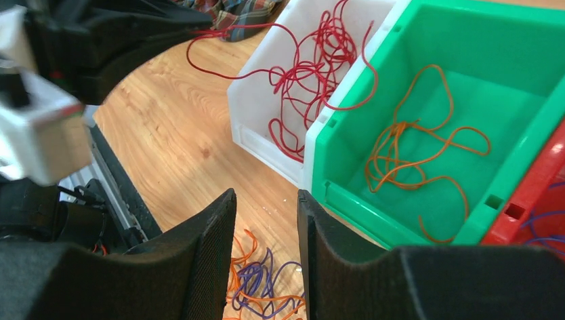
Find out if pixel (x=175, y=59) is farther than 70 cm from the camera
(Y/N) N
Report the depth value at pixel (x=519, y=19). 18.4 cm
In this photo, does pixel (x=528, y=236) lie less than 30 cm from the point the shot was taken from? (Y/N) Y
